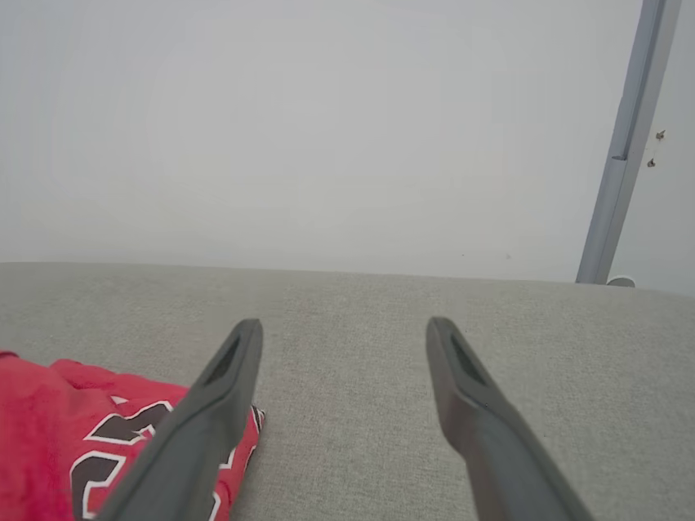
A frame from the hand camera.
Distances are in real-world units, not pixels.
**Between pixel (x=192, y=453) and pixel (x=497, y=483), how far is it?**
2.0in

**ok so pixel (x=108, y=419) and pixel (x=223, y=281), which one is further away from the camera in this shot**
pixel (x=223, y=281)

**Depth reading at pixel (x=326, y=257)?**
26.5in

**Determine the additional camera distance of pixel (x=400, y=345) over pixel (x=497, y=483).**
11.0in

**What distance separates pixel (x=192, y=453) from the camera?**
2.7in

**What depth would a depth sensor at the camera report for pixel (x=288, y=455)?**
10.1in

